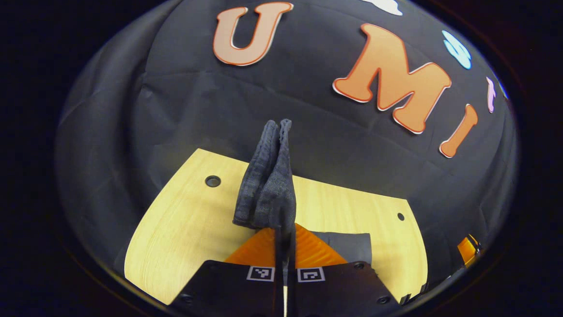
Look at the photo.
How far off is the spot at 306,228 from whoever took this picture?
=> Around 0.46 m.
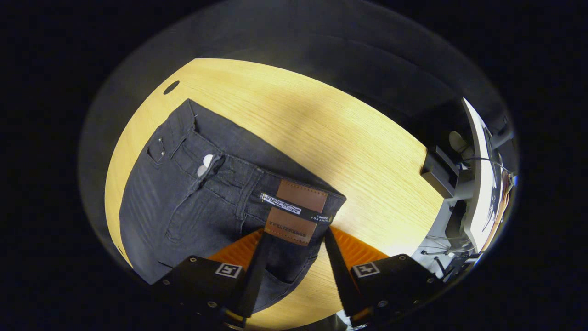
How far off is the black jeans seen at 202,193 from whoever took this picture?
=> Around 0.15 m.
